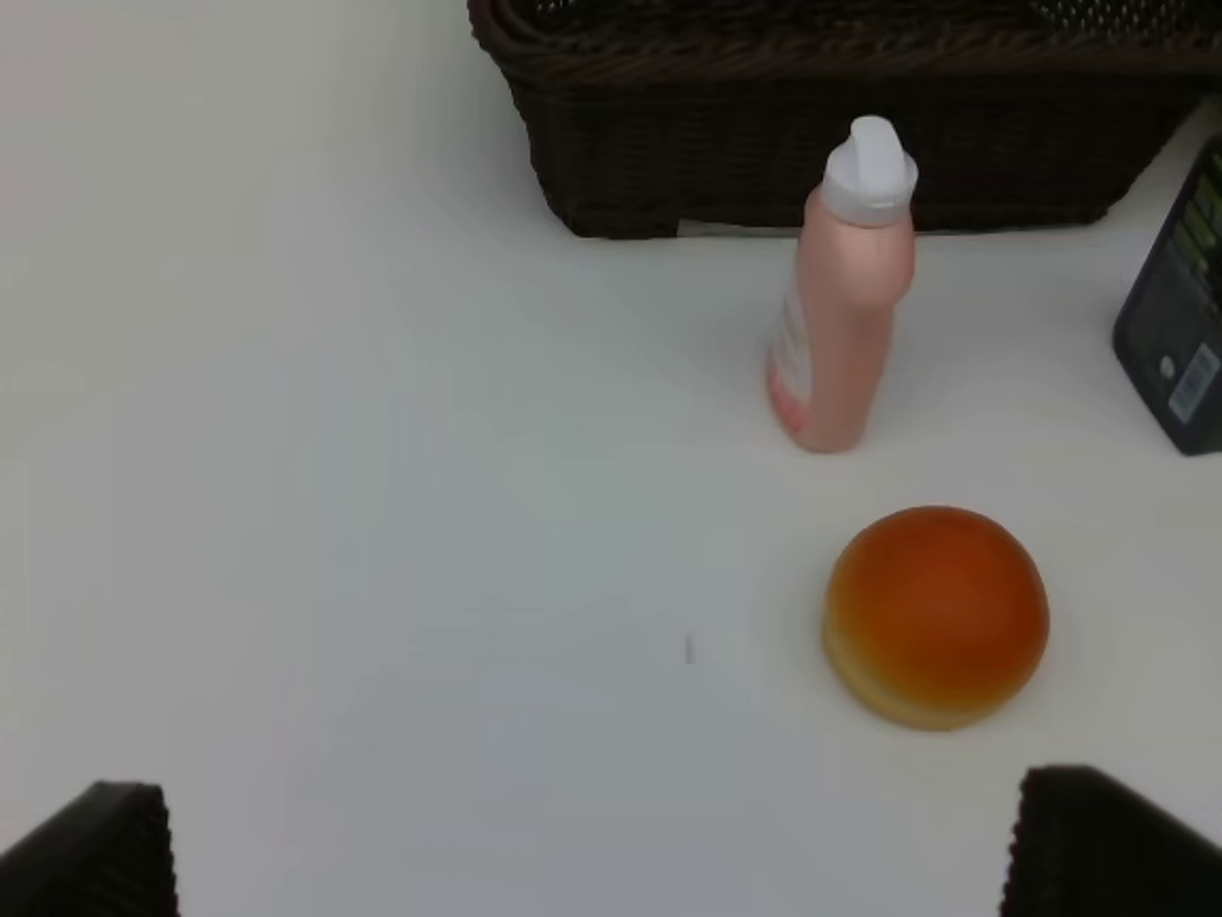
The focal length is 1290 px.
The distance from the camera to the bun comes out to 38.7 centimeters.
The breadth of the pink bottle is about 3.5 centimeters.
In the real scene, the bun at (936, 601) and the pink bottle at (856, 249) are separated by 11.3 centimeters, point to point.
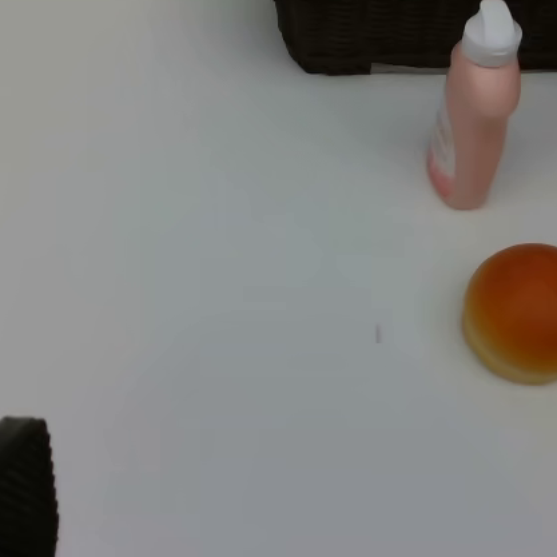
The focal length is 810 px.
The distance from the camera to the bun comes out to 38.6 centimeters.
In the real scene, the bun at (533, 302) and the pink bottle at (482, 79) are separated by 11.3 centimeters, point to point.
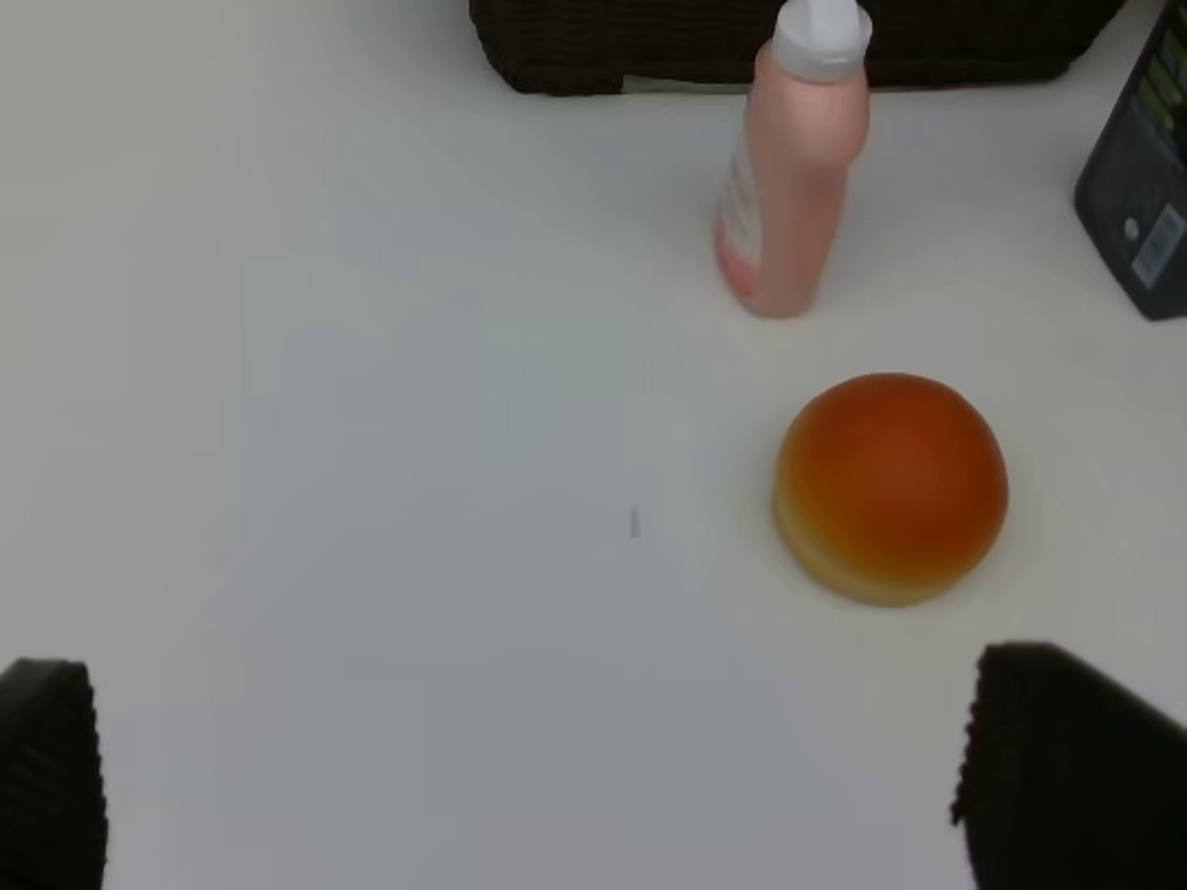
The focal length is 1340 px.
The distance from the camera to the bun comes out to 38.7 centimeters.
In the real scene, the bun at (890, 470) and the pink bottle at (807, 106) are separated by 11.2 centimeters, point to point.
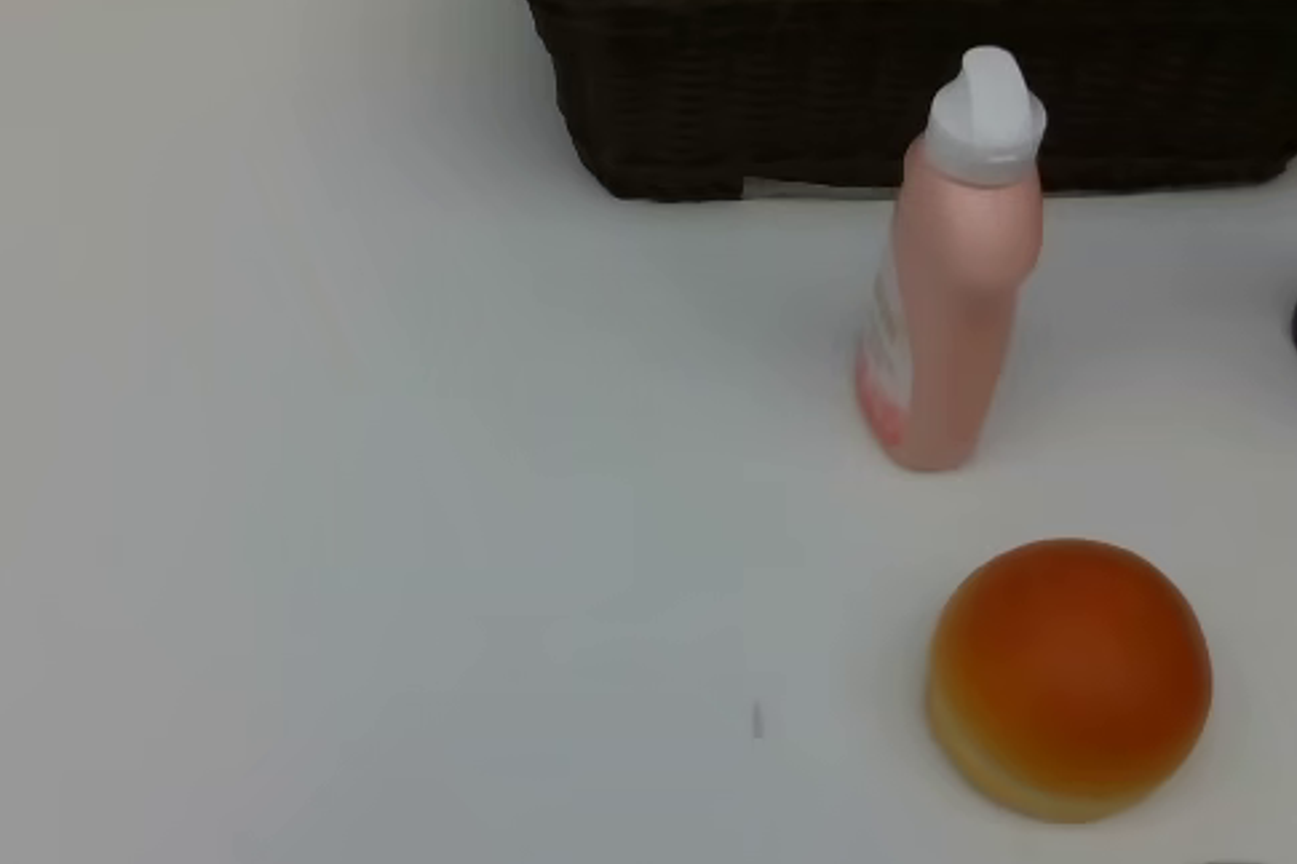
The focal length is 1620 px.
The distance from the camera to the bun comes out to 38.6 centimeters.
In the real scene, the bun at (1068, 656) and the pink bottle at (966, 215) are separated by 11.2 centimeters, point to point.
